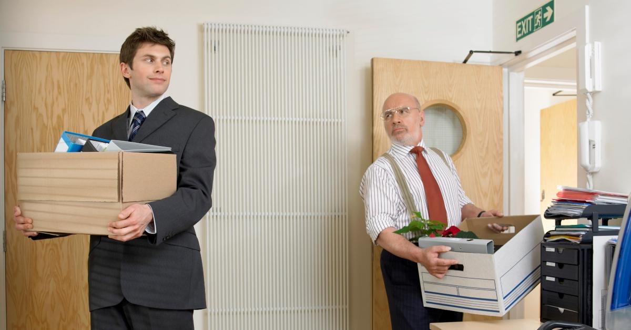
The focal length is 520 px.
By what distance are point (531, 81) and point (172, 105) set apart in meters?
3.02

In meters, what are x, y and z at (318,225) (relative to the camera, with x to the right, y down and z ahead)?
(0.02, 0.36, 3.14)

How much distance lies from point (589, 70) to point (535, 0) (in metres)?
0.76

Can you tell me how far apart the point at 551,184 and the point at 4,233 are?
448 centimetres

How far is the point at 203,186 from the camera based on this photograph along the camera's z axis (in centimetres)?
157

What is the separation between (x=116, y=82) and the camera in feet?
9.98

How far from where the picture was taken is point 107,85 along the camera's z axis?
119 inches

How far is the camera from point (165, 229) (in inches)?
55.6

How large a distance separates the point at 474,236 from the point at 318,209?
147cm

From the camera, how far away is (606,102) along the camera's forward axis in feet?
7.72

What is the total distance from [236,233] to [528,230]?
5.89 ft

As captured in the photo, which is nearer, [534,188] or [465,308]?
[465,308]

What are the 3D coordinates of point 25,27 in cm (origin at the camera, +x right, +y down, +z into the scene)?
(-166, -79, 297)

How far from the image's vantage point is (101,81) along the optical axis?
3023 mm

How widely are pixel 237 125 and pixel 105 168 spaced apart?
5.68ft

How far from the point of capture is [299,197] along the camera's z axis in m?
3.12

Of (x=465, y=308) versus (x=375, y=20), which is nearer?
(x=465, y=308)

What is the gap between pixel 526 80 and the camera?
3.78 metres

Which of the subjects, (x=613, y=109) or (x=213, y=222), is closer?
(x=613, y=109)

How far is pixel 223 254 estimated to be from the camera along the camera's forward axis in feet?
9.95

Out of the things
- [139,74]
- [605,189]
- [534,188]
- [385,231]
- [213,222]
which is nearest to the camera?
[139,74]

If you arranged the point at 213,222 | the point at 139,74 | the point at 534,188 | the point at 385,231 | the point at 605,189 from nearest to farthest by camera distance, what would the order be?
the point at 139,74
the point at 385,231
the point at 605,189
the point at 213,222
the point at 534,188

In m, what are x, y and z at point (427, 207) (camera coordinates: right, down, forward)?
(0.46, 0.18, 2.12)
